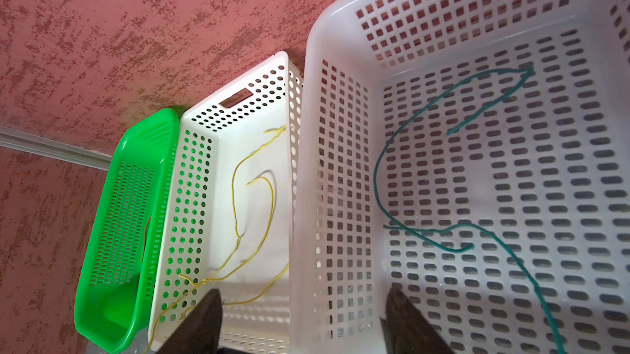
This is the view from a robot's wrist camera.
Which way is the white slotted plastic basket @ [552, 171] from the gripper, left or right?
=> Right, no doubt.
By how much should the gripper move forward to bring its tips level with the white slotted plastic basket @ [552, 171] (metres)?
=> 0.12 metres from the fingertips.
